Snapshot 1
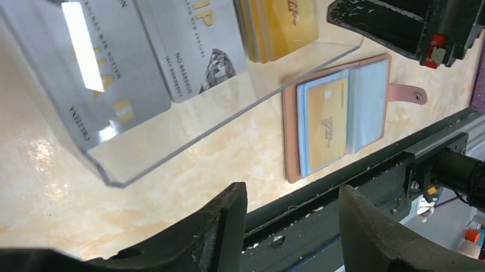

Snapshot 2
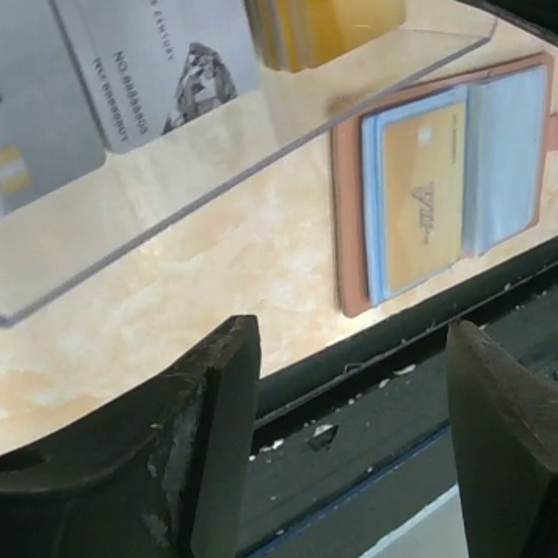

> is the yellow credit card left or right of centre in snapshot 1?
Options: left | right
right
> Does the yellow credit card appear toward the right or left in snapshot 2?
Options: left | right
right
